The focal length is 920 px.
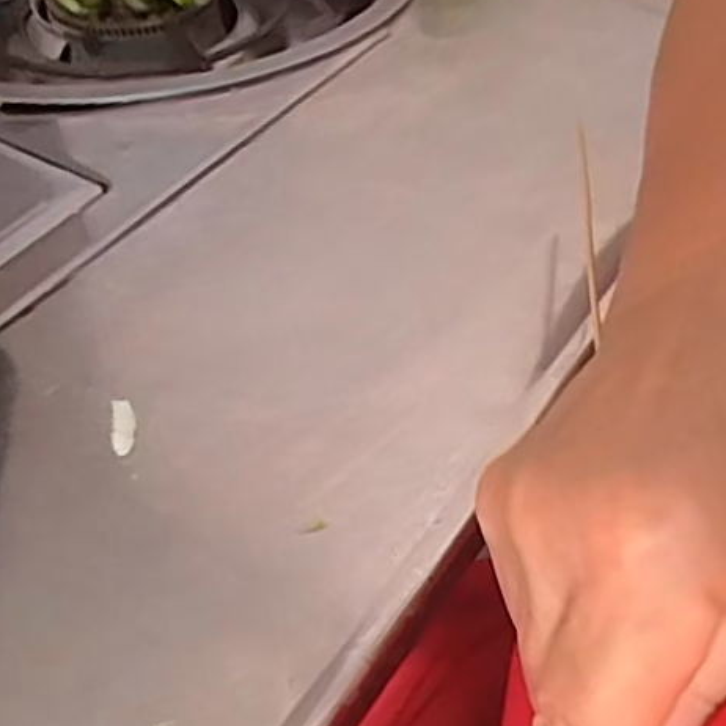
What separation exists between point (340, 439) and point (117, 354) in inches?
3.24

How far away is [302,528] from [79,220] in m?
0.17

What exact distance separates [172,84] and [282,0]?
177mm

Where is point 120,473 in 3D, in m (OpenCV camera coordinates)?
(-0.074, 0.034, 0.275)

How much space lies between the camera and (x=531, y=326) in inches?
12.80

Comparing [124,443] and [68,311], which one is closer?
[124,443]

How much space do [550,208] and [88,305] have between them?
18.1 centimetres

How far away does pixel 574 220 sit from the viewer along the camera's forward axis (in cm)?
36.3

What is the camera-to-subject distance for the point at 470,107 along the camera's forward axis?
0.43 meters

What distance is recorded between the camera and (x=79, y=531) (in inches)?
10.26

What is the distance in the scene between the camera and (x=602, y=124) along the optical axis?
16.50 inches

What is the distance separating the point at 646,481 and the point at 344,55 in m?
0.33

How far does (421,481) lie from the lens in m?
0.28

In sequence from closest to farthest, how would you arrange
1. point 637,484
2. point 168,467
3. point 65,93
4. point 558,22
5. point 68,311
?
point 637,484 < point 168,467 < point 68,311 < point 65,93 < point 558,22

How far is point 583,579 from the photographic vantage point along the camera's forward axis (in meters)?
0.16

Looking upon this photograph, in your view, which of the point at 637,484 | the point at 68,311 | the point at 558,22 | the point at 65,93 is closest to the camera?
the point at 637,484

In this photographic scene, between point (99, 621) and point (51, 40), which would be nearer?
point (99, 621)

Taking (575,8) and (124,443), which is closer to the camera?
(124,443)

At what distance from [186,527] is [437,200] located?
0.588 feet

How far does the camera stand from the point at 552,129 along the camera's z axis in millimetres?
413

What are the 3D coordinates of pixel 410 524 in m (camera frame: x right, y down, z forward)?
(0.014, 0.048, 0.267)

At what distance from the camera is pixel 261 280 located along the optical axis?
0.34 meters

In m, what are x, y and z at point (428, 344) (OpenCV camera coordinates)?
(0.022, -0.006, 0.317)
